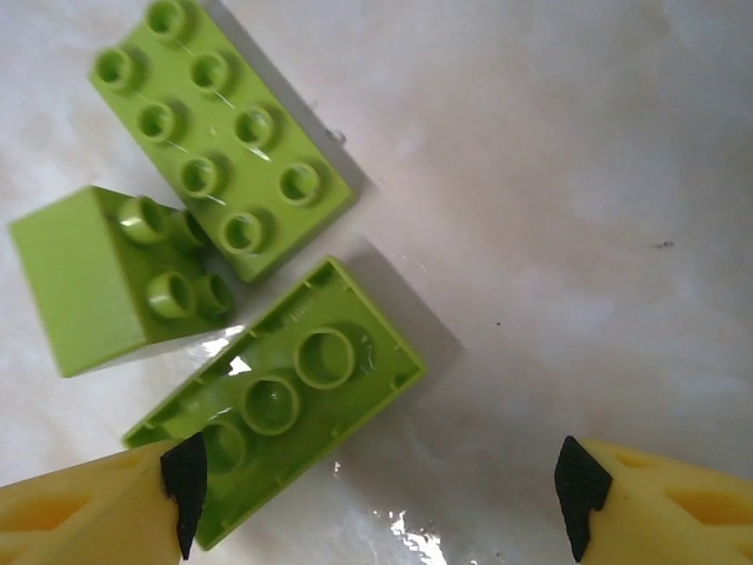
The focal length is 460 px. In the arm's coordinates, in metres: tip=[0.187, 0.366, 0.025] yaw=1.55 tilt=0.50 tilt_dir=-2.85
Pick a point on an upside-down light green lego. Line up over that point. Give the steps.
Upside-down light green lego: pixel (275, 400)
Where the gripper would land: (390, 438)
Offset right in the image ~ -0.025 m
Offset up in the image ~ 0.010 m
Image right, in the arm's axes = (cos(yaw), sin(yaw)) = (cos(1.55), sin(1.55)) = (0.021, 1.000)
Image up, in the arm's axes = (-sin(yaw), cos(yaw)) = (-1.000, 0.021)
Move = offset right * image right + offset up * image up = -0.025 * (0.021, 1.000) + 0.010 * (-1.000, 0.021) = (-0.011, -0.025) m
Goal = tip + move = (0.187, 0.366) + (-0.011, -0.025) = (0.176, 0.341) m
Distance to move = sqrt((-0.011)**2 + (-0.025)**2) = 0.027 m
Already lined up (within 0.02 m)? 0.027 >= 0.02, so no
